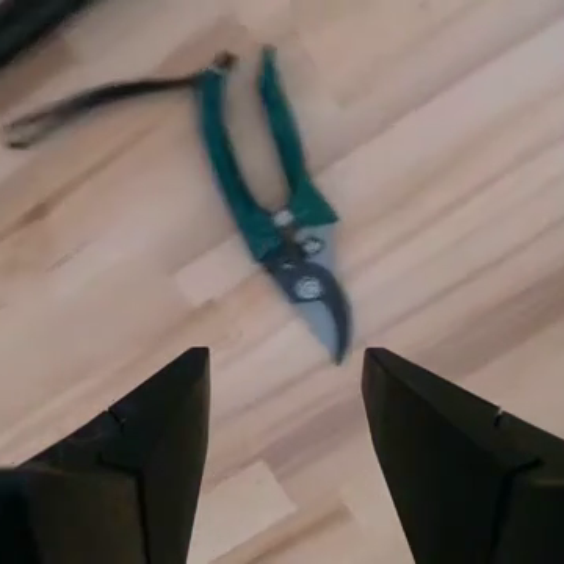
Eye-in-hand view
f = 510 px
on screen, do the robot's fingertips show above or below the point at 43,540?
Above.
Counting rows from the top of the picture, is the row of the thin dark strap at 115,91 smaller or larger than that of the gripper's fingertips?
Smaller.
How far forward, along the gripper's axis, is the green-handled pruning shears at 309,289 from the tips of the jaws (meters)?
0.158 meters.
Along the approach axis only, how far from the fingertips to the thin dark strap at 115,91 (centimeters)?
17.6 centimeters.
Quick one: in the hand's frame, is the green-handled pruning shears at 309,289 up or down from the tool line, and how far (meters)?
Down: 0.038 meters.
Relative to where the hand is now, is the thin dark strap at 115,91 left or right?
Left.
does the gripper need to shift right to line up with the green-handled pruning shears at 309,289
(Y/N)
Y.
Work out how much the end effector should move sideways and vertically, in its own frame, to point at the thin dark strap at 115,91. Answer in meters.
Left: 0.076 meters, up: 0.061 meters.
